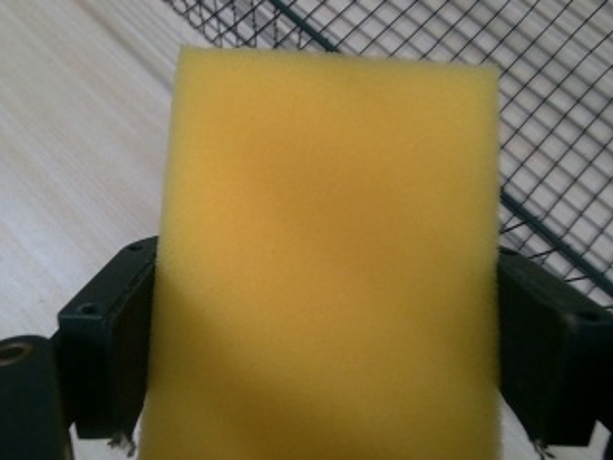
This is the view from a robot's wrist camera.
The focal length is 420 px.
Give me the depth of the spot at (355, 391). Answer in cm. 8 centimeters.
Can you tell how far the spot at (35, 171) is from the camera, in cm? 21 centimeters.
What's the z-distance of the spot at (546, 436) from the camera, in cm? 7 centimeters.
Which is nearer to us in this shot, the spot at (428, 137) or the spot at (156, 43)? The spot at (428, 137).
how about the spot at (200, 418), is it farther than 4 centimeters from the camera
(yes/no) Yes.
From the viewpoint of this shot, is the spot at (491, 347) under 17 centimeters away? (yes/no) Yes.
How far is the spot at (35, 171) away from the spot at (428, 137), in cm? 21 centimeters.
